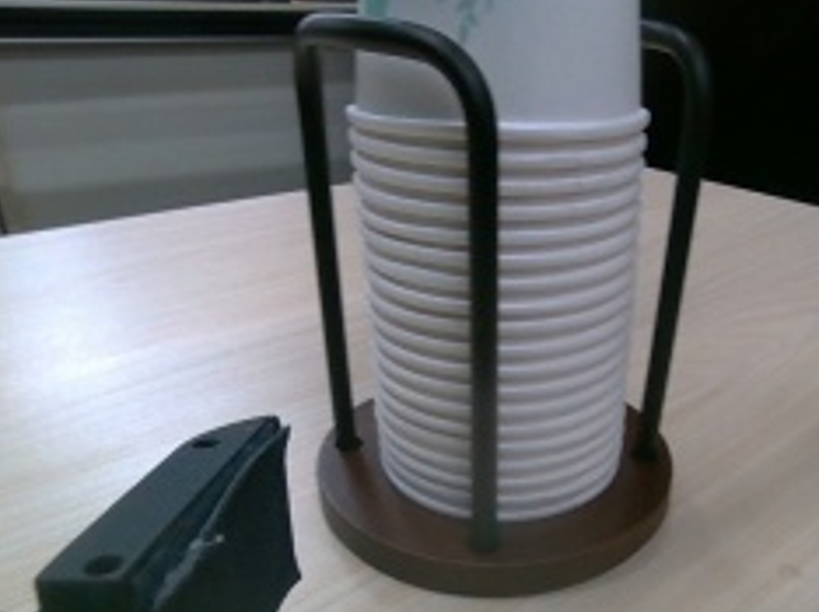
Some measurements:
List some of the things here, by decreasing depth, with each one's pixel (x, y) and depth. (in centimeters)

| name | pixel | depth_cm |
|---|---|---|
| white paper cup | [453, 501] | 20.2 |
| white paper cup | [453, 456] | 19.6 |
| white paper cup | [561, 428] | 19.3 |
| white paper cup | [390, 309] | 18.7 |
| white paper cup | [572, 372] | 18.7 |
| white paper cup | [526, 400] | 18.5 |
| white paper cup | [621, 246] | 18.1 |
| white paper cup | [547, 347] | 18.0 |
| white paper cup | [449, 299] | 17.4 |
| white paper cup | [393, 204] | 17.0 |
| white paper cup | [579, 232] | 17.0 |
| white paper cup | [631, 124] | 16.9 |
| white paper cup | [404, 180] | 16.6 |
| white paper cup | [425, 155] | 16.0 |

